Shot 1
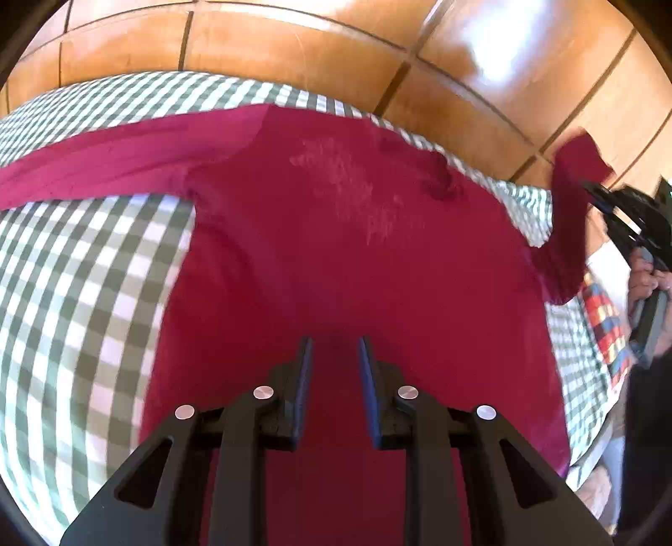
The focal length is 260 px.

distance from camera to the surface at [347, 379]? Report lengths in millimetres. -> Maybe 148 millimetres.
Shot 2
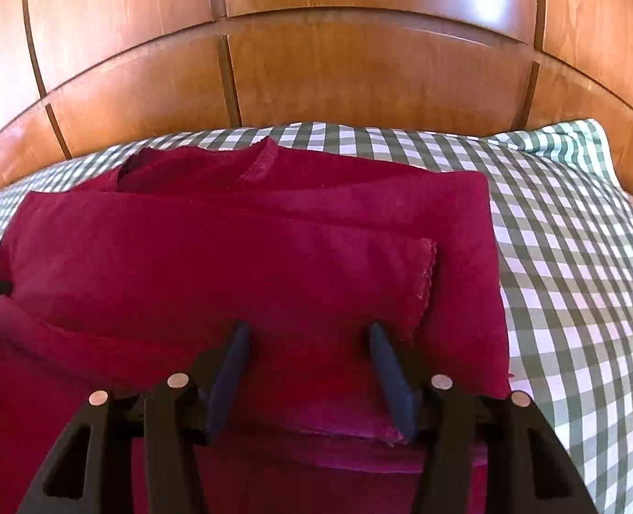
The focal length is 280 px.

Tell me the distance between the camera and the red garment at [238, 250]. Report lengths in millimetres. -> Roughly 145 millimetres.
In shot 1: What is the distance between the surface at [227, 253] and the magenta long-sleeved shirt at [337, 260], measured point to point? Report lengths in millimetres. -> approx 75 millimetres
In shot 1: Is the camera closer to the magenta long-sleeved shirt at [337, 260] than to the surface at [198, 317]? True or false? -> false
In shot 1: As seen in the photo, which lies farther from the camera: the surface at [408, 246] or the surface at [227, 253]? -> The surface at [408, 246] is the more distant one.
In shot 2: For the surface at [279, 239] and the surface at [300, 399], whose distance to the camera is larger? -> The farther one is the surface at [279, 239].
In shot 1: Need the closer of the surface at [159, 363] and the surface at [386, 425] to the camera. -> The surface at [386, 425], I think.
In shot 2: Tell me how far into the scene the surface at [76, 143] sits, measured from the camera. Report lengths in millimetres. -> That's 384 millimetres.
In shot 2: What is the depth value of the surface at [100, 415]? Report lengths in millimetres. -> I'd say 51 millimetres.
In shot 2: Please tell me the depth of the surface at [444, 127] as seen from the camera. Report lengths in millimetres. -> Roughly 352 millimetres.
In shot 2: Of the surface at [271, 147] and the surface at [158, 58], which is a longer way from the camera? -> Farther: the surface at [158, 58]
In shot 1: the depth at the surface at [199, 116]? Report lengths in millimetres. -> Somewhere near 208 millimetres.
